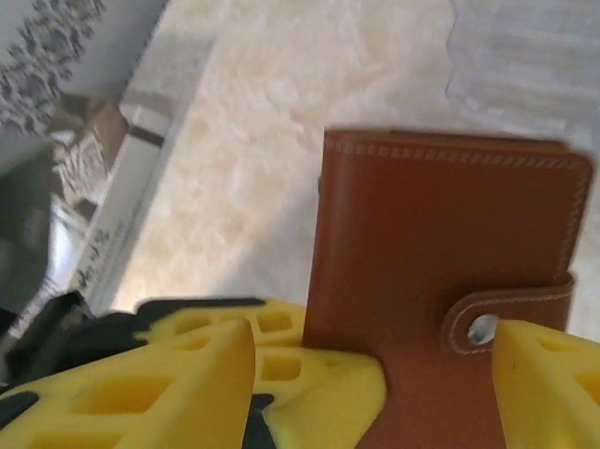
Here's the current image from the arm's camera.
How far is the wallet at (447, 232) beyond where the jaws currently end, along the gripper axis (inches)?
That'd be 1.5 in.

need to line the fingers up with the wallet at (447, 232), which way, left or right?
That's right.

